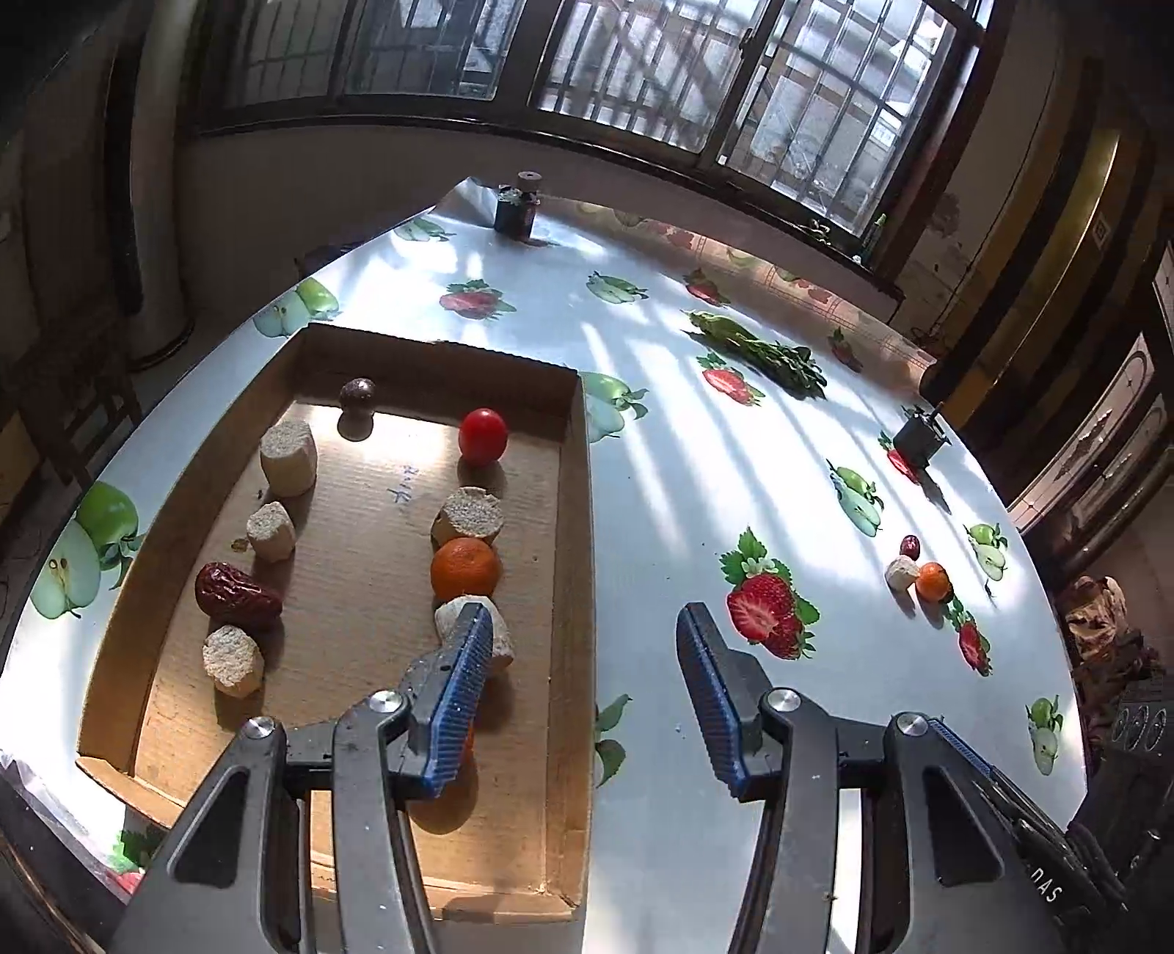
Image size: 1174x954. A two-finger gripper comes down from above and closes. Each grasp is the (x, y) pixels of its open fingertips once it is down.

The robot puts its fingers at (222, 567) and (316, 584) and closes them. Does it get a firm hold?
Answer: No

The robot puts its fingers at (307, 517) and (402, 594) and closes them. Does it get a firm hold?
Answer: No

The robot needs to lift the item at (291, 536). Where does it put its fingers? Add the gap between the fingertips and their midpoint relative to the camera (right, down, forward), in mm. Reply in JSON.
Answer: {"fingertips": [[238, 564], [314, 525]], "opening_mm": 46, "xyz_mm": [-151, 24, 183]}

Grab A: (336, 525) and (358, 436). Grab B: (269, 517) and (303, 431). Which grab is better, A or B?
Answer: B

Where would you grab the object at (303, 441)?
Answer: [[249, 487], [336, 458]]

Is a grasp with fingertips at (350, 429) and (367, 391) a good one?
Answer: Yes

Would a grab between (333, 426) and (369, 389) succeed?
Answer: Yes

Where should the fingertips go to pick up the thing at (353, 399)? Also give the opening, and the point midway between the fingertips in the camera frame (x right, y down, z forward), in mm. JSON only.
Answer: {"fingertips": [[353, 437], [377, 387]], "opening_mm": 51, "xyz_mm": [-138, -53, 257]}

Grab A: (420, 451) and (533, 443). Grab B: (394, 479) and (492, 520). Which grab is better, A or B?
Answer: A

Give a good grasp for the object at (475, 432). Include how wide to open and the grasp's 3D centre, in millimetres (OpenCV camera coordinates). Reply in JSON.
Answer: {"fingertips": [[445, 443], [517, 456]], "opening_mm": 43, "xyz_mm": [-61, -26, 260]}

